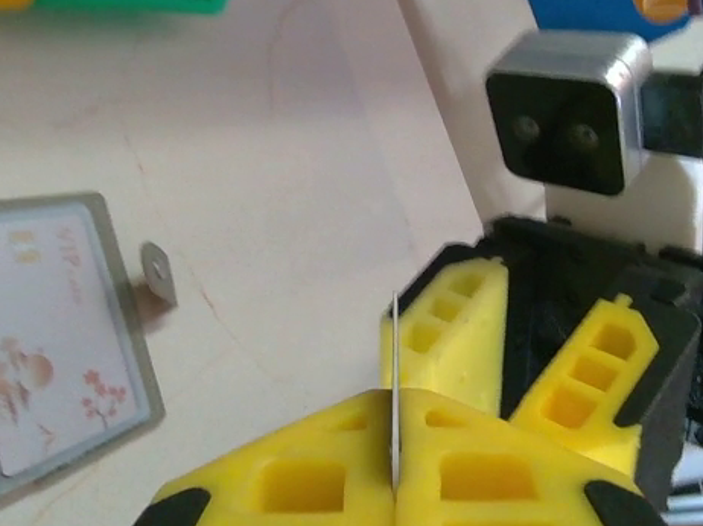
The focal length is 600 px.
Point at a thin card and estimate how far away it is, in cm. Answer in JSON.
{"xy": [29, 282], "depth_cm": 22.1}
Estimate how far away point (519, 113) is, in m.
0.174
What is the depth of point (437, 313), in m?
0.173
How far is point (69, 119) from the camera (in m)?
0.266
